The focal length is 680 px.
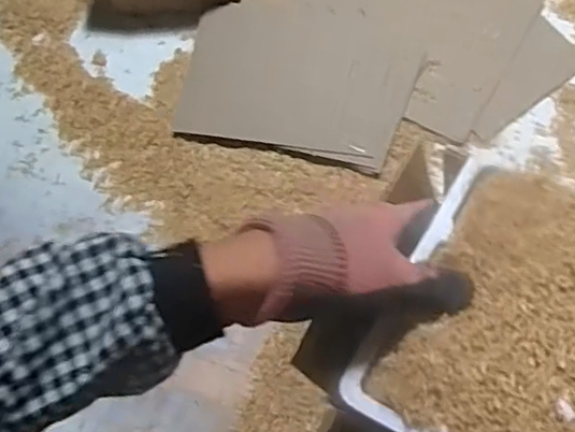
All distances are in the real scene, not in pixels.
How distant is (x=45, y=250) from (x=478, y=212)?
24.5cm

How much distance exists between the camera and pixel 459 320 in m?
0.396

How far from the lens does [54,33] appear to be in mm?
917

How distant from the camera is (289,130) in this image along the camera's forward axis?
0.806 meters

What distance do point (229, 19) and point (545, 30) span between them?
399mm

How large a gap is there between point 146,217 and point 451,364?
492mm

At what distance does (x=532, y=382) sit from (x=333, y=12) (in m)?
0.604

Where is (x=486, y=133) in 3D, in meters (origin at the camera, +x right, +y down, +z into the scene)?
(0.235, -0.096, 0.783)

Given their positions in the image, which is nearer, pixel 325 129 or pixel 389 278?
pixel 389 278

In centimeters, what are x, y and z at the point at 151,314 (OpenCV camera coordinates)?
(-6.2, 4.5, 32.0)

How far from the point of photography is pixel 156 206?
2.618 feet

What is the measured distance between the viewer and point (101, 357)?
31.2 cm

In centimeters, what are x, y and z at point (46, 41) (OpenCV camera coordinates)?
(-30.9, -22.6, 91.6)

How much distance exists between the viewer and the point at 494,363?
38.6 cm

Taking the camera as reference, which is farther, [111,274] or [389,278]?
[389,278]

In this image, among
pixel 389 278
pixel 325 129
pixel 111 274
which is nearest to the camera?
pixel 111 274

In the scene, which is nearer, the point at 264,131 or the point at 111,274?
the point at 111,274

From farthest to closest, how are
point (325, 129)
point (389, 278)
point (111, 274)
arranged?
point (325, 129) → point (389, 278) → point (111, 274)

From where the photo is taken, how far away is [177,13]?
0.887 meters

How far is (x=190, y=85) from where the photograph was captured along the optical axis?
0.851 meters

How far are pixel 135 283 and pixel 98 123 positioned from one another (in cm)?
57.3

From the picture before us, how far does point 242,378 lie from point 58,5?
557 millimetres

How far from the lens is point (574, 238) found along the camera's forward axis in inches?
15.80
